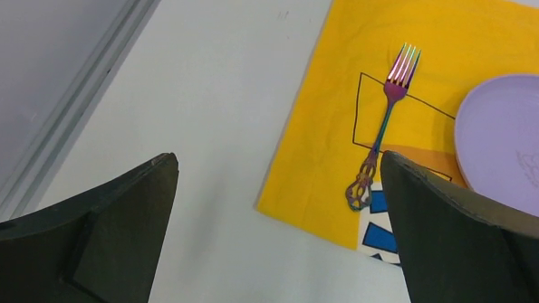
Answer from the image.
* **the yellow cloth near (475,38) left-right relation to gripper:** right
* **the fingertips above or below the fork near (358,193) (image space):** above
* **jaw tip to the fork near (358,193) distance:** 22 centimeters
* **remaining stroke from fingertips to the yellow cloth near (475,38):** 28 centimeters
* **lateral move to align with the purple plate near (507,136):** right: 25 centimeters
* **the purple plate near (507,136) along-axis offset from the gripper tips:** 15 centimeters
